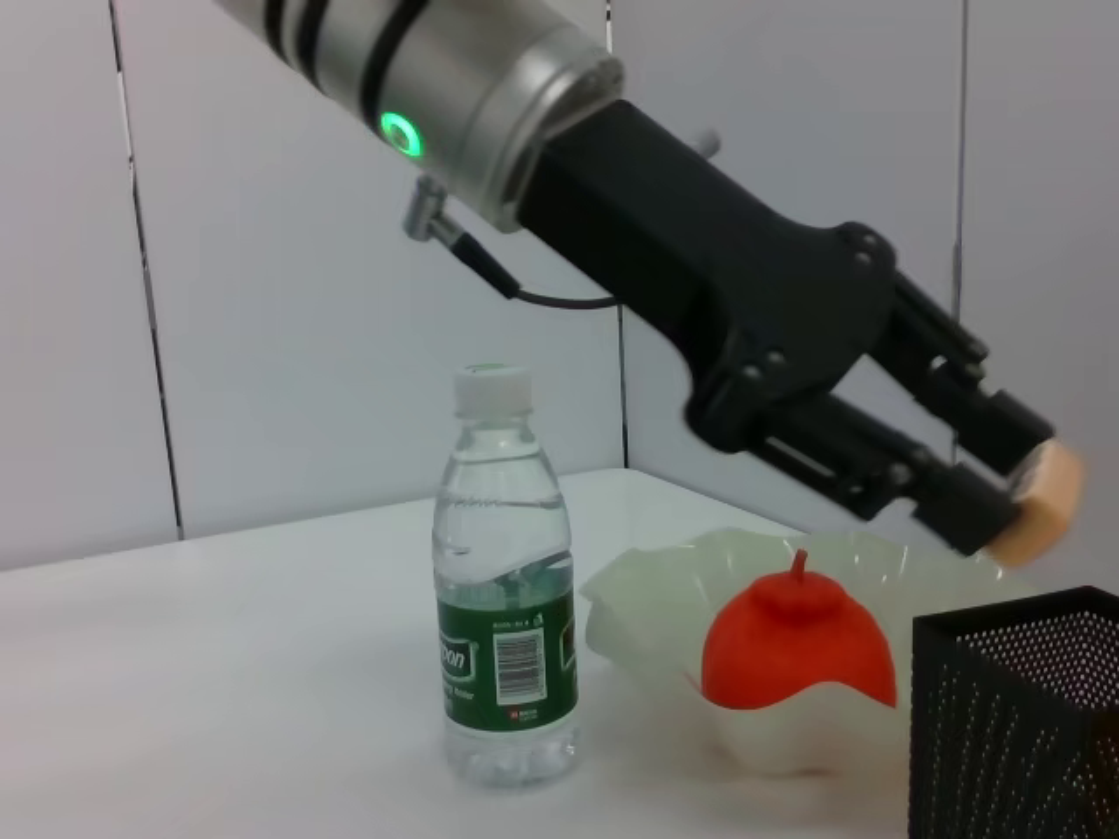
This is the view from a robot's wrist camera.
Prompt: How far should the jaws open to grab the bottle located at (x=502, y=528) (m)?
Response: Best guess: 0.057m.

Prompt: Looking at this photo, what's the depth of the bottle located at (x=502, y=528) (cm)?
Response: I'd say 43.0cm.

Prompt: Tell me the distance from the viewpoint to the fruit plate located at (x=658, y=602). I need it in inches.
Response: About 21.8in from the camera.

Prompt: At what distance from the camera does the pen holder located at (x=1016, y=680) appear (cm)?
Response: Roughly 28.9cm.

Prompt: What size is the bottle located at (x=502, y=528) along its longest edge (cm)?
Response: Around 18.0cm long.

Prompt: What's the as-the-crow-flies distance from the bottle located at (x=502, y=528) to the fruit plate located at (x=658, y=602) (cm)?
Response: roughly 15.4cm

